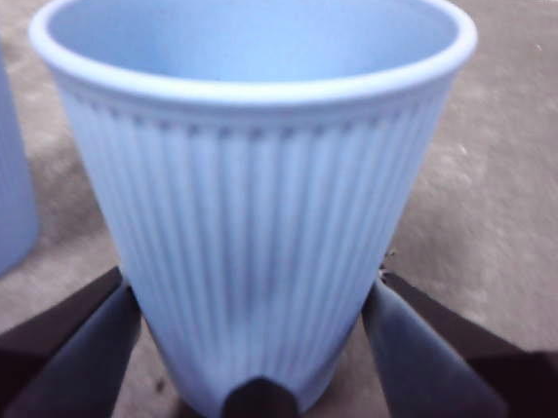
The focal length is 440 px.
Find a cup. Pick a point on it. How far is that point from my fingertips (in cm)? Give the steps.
Where the fingertips would meet: pixel (253, 267), depth ≈ 13.4 cm
Cup: pixel (253, 110), depth ≈ 5.3 cm
Ahead = object depth - fingertip depth = 5.3 - 13.4 = -8.1 cm
Right of the fingertips ≈ 0.0 cm
Down from the fingertips ≈ -3.5 cm
Distance = sqrt(ahead^2 + right^2 + down^2) = sqrt((-8.1)^2 + 0.0^2 + (-3.5)^2) = 8.8 cm
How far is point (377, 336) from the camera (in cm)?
11.3
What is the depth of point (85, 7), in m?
0.087
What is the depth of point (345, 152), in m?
0.060
